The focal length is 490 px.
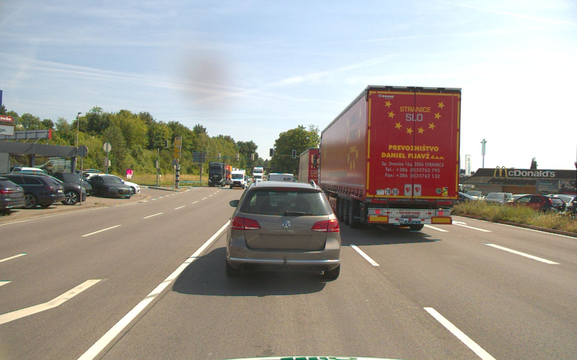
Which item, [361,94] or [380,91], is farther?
[361,94]

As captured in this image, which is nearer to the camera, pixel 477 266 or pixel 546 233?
pixel 477 266

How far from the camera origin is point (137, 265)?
8708 millimetres

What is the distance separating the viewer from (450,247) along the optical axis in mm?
11697

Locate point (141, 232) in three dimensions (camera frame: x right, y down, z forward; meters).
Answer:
(-4.32, 1.51, 13.77)

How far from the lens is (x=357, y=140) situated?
49.1 feet

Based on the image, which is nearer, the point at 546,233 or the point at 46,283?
the point at 46,283

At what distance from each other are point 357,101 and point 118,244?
8.08 meters

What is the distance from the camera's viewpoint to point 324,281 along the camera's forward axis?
23.0 ft

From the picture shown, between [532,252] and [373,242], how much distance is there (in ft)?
12.1

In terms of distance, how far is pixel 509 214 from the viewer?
19.4 metres

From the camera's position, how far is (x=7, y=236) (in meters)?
13.0

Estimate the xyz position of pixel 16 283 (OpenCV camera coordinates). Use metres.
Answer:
(-4.09, 1.50, 7.18)

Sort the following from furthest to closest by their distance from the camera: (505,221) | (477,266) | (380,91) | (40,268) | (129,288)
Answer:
(505,221)
(380,91)
(477,266)
(40,268)
(129,288)

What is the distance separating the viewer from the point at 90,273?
7940mm

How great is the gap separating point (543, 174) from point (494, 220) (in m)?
38.4

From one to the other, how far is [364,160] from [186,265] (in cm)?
649

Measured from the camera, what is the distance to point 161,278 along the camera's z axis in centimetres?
742

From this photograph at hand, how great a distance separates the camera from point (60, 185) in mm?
22257

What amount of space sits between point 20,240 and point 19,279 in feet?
16.6

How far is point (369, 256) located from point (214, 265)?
3.23 m

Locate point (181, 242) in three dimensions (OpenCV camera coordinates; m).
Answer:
(-2.62, 1.48, 11.41)

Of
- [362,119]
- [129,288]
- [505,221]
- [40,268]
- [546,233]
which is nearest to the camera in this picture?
[129,288]
